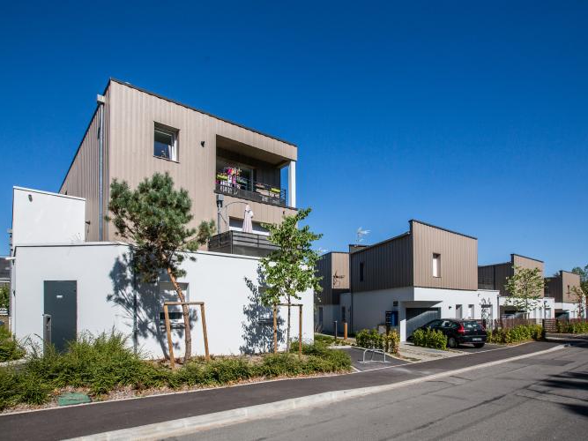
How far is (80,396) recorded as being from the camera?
28.1ft

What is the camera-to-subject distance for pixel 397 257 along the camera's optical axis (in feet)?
86.7

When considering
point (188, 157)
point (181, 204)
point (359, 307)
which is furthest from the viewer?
point (359, 307)

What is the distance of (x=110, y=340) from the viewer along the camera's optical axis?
437 inches

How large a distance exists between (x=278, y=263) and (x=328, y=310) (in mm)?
21517

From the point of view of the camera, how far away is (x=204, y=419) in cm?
767

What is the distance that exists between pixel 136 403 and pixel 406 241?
65.0 ft

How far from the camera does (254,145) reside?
20354 millimetres

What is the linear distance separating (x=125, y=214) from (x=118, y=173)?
4856 millimetres

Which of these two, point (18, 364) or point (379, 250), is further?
point (379, 250)

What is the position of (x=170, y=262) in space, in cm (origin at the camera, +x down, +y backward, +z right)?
(112, -1215, -332)

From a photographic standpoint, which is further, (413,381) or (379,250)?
(379,250)

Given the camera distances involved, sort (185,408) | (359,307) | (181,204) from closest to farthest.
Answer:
(185,408), (181,204), (359,307)

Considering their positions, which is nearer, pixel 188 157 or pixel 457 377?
pixel 457 377

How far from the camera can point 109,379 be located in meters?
9.13

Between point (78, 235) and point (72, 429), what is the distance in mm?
10535

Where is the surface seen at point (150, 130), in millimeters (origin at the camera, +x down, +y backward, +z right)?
(-3314, -16578, -5269)

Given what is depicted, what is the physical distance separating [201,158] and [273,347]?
26.2 ft

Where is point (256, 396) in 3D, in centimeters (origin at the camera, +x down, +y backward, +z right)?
(366, -943, -79)

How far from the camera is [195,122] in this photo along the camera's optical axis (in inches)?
714

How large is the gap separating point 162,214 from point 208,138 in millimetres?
8246

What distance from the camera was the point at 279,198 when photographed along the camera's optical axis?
70.5 feet

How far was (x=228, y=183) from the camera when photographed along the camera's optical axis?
19.8m
